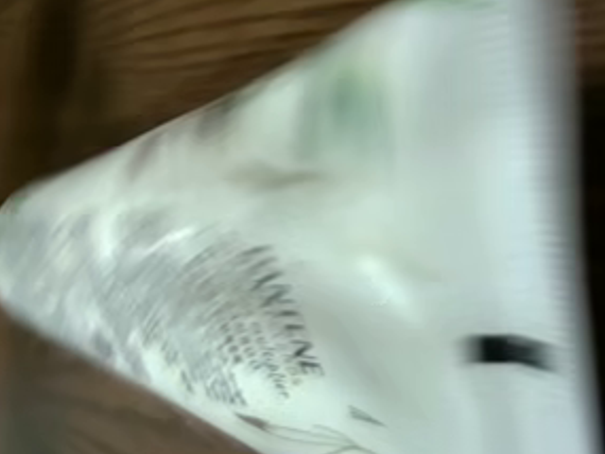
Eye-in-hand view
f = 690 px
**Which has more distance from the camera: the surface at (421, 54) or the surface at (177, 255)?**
surface at (177, 255)

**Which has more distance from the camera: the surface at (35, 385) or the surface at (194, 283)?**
surface at (35, 385)

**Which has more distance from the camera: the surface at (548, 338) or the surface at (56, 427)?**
surface at (56, 427)

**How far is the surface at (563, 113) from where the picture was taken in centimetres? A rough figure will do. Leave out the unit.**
10

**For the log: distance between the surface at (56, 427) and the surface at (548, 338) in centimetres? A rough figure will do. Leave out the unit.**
27

